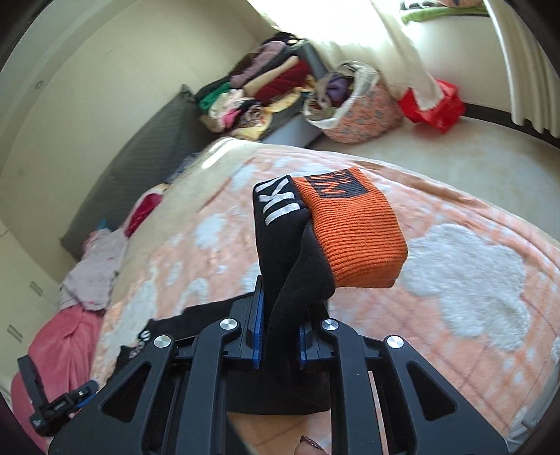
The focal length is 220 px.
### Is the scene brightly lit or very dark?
Brightly lit

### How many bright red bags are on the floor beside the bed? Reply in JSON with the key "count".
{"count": 1}

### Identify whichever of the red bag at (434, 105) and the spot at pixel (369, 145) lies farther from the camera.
The spot at pixel (369, 145).

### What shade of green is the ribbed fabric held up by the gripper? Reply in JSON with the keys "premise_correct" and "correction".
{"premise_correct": false, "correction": "The ribbed fabric is orange, not green."}

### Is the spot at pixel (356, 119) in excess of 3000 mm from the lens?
No.

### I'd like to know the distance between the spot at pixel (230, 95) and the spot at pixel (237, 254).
1478 mm.

